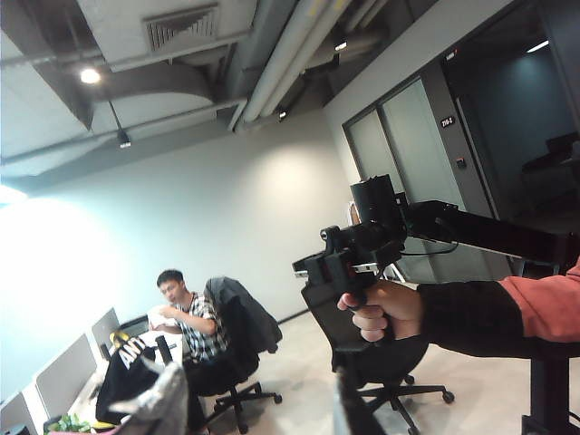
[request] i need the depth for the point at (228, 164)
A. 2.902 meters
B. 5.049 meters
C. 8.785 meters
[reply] B. 5.049 meters
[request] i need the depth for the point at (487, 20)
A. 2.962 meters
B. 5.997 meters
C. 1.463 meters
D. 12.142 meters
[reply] A. 2.962 meters
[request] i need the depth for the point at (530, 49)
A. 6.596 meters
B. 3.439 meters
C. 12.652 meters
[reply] B. 3.439 meters
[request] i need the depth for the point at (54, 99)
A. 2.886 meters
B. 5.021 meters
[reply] A. 2.886 meters
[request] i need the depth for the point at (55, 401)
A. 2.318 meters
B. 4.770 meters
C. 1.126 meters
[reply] A. 2.318 meters
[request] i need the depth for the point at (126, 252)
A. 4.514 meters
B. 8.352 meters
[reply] A. 4.514 meters
